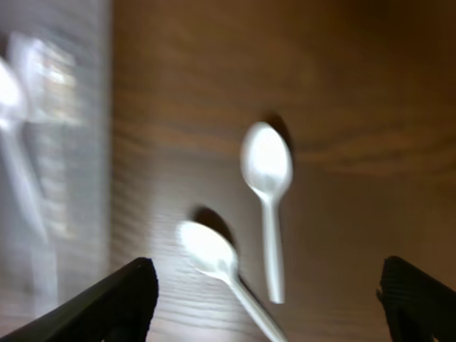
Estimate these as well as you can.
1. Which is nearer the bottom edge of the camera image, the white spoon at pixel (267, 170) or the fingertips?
the fingertips
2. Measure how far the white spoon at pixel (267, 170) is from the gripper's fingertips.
171 mm
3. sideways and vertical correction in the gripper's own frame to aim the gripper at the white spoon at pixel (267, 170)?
right 2 mm, then down 38 mm
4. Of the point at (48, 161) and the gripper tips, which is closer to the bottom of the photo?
the gripper tips
